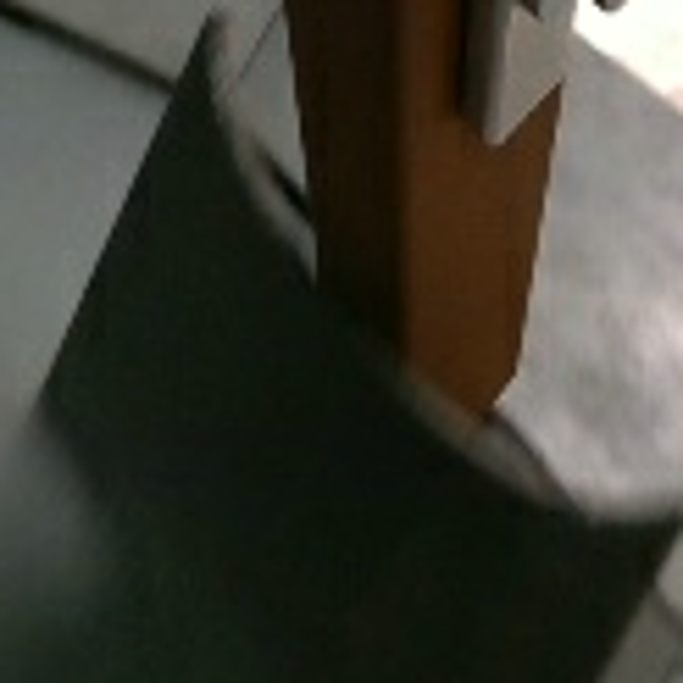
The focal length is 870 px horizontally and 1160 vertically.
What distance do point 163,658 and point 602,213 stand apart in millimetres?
330

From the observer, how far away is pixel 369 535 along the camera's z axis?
14.9cm

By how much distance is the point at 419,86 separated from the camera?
0.411 feet

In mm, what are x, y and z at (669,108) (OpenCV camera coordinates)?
(186, -99, 475)

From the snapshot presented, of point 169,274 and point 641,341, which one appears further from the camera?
point 641,341

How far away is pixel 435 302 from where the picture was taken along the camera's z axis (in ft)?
0.547

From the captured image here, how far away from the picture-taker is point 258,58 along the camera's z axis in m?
0.503

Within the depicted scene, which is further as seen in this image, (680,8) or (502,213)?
(680,8)

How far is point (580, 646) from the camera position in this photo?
0.421 ft

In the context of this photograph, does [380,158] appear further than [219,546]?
No

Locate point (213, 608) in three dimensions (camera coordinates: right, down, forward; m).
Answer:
(-0.023, 0.037, 0.168)

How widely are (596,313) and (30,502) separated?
29.4cm

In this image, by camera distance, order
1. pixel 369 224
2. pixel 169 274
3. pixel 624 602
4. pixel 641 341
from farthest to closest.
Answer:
pixel 641 341
pixel 169 274
pixel 369 224
pixel 624 602

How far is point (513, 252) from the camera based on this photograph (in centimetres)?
18.3

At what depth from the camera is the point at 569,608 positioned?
130 millimetres

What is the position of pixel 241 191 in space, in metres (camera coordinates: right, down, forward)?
(-0.019, -0.022, 0.171)

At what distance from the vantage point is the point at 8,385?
19.3cm

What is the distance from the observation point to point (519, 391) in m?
0.383

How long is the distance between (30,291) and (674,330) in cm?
28.9

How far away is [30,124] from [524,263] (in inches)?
7.72

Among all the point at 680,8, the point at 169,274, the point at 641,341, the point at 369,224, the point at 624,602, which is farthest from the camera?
the point at 680,8

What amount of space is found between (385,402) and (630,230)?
316 millimetres

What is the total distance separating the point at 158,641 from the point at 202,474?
0.077 feet
